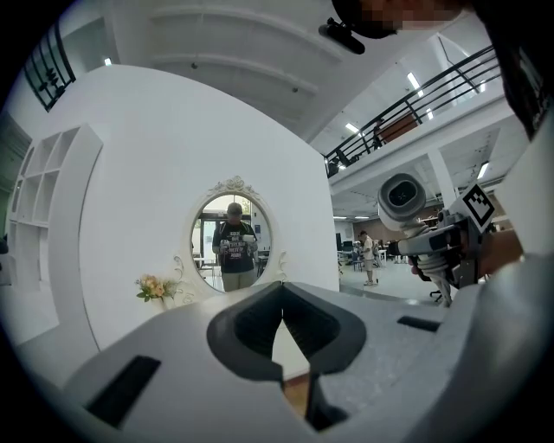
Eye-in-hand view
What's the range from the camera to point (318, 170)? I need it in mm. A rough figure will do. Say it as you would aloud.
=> one thousand ninety-five millimetres
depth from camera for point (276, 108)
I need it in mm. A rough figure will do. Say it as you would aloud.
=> three thousand eight hundred sixty-five millimetres
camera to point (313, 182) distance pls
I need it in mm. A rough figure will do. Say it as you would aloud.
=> one thousand twenty-eight millimetres
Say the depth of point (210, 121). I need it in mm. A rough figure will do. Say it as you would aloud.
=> seven hundred thirty-one millimetres
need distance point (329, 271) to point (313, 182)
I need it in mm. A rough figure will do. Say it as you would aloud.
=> seven hundred fourteen millimetres
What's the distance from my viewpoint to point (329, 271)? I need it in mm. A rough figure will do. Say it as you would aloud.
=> nine hundred thirty-two millimetres
